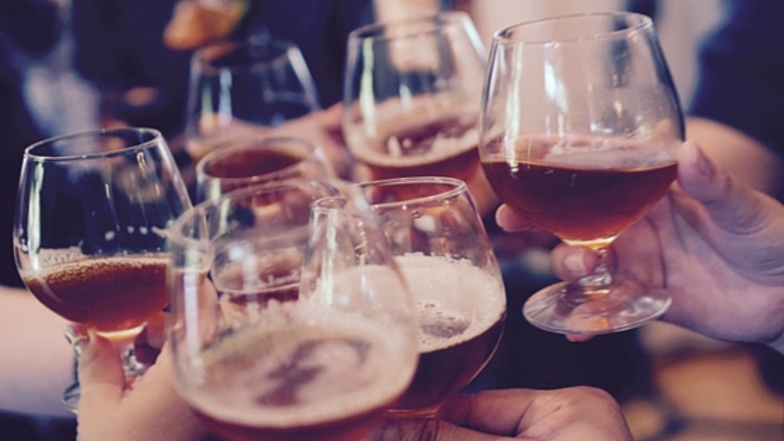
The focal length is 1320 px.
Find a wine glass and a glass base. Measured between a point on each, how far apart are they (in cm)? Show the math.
Wine glass: at (584, 150), depth ≈ 53.7 cm
Glass base: at (594, 308), depth ≈ 57.2 cm
Offset in the image plane ≈ 6.7 cm
Depth offset = 57.2 - 53.7 = 3.5 cm
Distance = √(offset in the image plane² + depth offset²) = √(6.7² + 3.5²) = 7.6 cm
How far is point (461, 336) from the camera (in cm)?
46.7
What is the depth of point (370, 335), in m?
0.424
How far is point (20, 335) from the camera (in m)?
0.665
